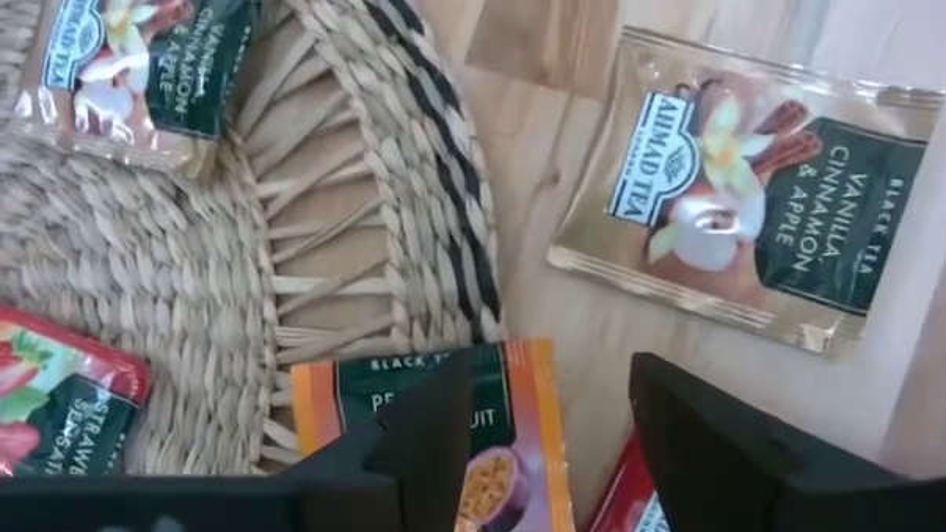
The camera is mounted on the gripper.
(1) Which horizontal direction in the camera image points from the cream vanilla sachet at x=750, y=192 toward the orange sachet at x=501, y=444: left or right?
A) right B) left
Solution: B
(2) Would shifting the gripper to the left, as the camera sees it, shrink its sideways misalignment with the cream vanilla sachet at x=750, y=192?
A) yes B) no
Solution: B
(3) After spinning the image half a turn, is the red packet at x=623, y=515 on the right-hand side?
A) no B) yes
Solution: A
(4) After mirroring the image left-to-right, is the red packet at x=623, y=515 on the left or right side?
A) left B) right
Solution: A
